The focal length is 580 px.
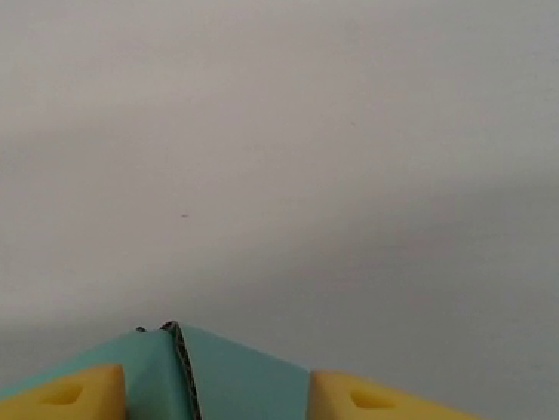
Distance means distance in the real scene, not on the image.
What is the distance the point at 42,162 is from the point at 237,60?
0.368 ft

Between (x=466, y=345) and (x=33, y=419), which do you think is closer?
(x=33, y=419)

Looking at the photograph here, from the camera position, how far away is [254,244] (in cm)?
21.2

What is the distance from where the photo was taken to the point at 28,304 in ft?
0.807

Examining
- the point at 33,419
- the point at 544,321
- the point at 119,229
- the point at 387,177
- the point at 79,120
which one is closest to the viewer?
the point at 33,419

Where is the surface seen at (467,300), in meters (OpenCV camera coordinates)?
(0.054, 0.026, 0.175)

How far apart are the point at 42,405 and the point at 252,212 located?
0.145m

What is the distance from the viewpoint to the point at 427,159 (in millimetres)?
196

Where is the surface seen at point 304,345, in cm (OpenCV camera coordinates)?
(0.8, 4.3, 19.0)

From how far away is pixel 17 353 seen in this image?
23.8cm

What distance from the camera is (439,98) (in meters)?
0.202

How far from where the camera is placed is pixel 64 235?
25.3 centimetres

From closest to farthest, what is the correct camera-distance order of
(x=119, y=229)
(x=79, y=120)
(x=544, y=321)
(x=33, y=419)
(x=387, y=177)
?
(x=33, y=419) < (x=544, y=321) < (x=387, y=177) < (x=119, y=229) < (x=79, y=120)

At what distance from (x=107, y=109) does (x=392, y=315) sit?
168 mm

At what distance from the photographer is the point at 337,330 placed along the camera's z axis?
0.616 ft

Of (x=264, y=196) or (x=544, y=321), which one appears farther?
(x=264, y=196)

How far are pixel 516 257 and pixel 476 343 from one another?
0.027 metres

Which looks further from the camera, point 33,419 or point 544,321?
point 544,321

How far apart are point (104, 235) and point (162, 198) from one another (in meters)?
0.031

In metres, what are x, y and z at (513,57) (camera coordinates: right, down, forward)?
(0.077, -0.051, 0.197)

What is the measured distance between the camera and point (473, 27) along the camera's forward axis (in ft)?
0.679

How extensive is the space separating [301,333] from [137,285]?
0.238 ft

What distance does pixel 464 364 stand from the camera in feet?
0.553
